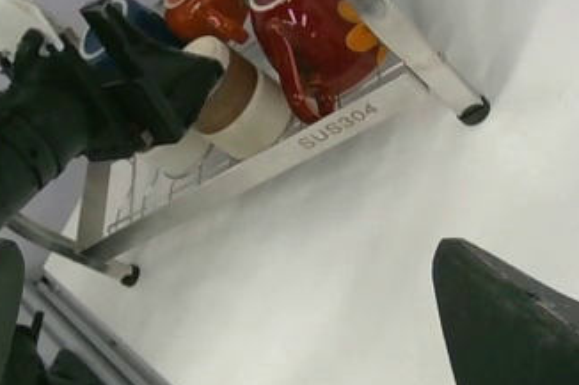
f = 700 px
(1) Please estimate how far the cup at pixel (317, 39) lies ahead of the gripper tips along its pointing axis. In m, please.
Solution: 0.301 m
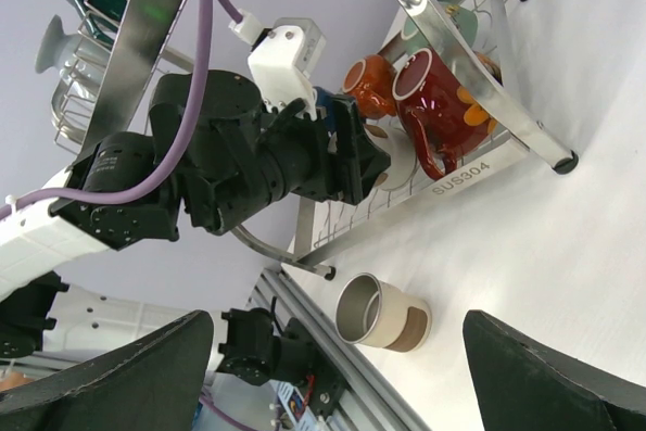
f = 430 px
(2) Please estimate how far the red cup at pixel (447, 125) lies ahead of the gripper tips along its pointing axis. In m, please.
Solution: 0.279 m
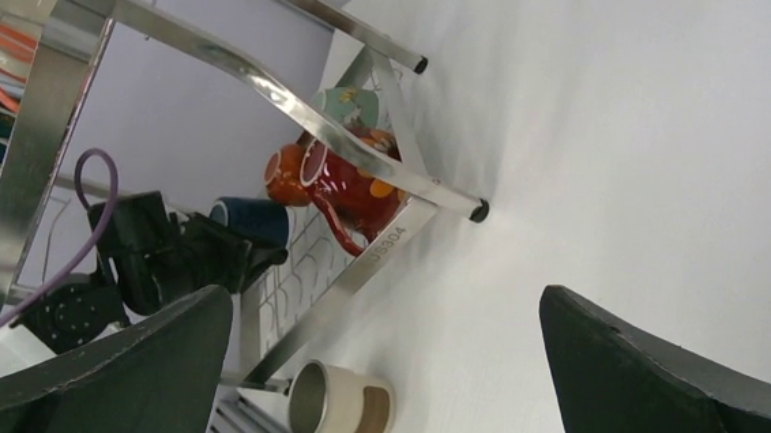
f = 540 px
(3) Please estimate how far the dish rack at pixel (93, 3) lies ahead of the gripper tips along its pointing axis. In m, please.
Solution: 0.265 m
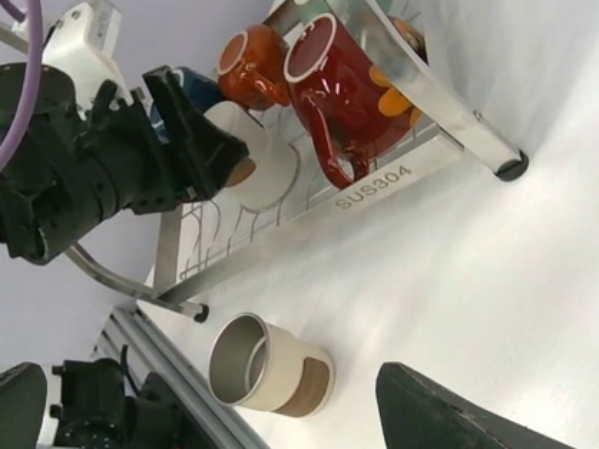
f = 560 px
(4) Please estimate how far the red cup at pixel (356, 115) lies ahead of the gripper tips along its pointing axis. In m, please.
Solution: 0.285 m
